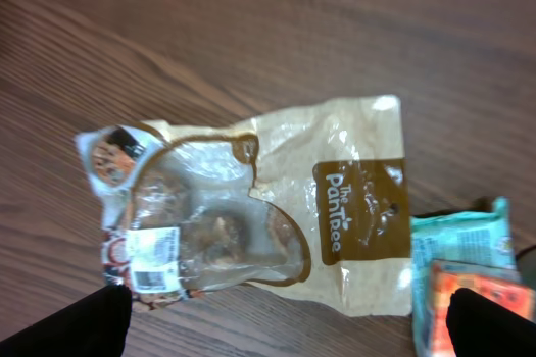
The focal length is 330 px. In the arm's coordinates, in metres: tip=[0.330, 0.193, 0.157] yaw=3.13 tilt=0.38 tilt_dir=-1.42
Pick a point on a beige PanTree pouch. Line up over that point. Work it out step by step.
Beige PanTree pouch: at (260, 202)
Spot straight below the gripper: (304, 223)
Offset right in the image ~ -0.032 m
Offset up in the image ~ 0.013 m
Image right, in the arm's axes = (cos(yaw), sin(yaw)) = (cos(3.13), sin(3.13)) = (-1.000, 0.012)
Image up, in the arm's axes = (-sin(yaw), cos(yaw)) = (-0.012, -1.000)
Move = offset right * image right + offset up * image up = -0.032 * (-1.000, 0.012) + 0.013 * (-0.012, -1.000) = (0.032, -0.013) m
Goal = tip + move = (0.330, 0.193) + (0.032, -0.013) = (0.362, 0.180) m
Length of the move = sqrt(0.032**2 + (-0.013)**2) = 0.035 m
Already lined up (within 0.02 m)? 0.035 >= 0.02, so no
